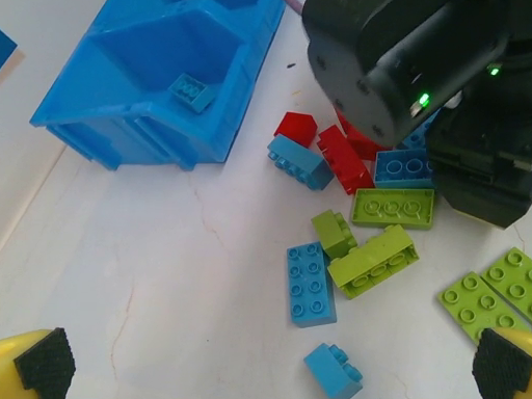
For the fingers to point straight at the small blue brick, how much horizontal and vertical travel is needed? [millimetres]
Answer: Relative to where the gripper currently aims, the small blue brick lies 45 mm to the right and 153 mm down.
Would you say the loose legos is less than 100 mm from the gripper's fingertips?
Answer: No
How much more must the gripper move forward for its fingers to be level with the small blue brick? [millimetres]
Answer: In the gripper's forward direction, the gap from the tips to the small blue brick measures 127 mm.
